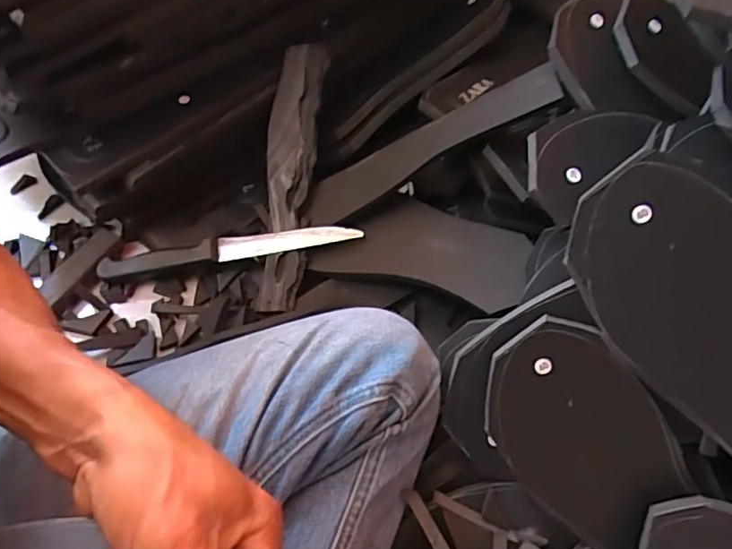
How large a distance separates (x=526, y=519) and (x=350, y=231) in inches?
10.79

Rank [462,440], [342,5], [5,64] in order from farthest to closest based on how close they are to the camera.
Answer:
[342,5], [5,64], [462,440]

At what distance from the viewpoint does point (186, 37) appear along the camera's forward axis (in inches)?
19.72

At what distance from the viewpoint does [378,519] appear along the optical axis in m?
0.374

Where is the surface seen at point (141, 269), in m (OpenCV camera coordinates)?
(-0.215, -0.005, 0.537)

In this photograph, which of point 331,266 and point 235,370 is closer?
point 235,370

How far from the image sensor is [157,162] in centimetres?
52.4

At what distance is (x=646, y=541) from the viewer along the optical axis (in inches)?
14.08

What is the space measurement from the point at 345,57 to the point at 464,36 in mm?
120

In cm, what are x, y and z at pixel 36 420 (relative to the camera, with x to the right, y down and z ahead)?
(-14.9, 6.6, 25.2)

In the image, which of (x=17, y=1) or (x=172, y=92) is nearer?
(x=17, y=1)

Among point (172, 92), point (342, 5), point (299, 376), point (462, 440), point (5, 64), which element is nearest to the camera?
point (299, 376)

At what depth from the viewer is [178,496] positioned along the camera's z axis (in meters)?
0.220

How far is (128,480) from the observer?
22.1 cm

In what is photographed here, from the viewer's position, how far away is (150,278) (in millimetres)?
548

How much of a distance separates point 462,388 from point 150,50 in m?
0.387

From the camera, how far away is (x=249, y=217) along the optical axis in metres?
0.582

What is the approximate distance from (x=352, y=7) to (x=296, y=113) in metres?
0.151

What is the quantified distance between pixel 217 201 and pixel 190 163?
5.1 cm

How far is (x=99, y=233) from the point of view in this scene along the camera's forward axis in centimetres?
58.2

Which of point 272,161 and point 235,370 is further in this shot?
point 272,161

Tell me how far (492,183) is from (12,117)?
42.3 centimetres

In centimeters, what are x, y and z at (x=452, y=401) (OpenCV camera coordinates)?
(6.2, 9.1, 39.7)
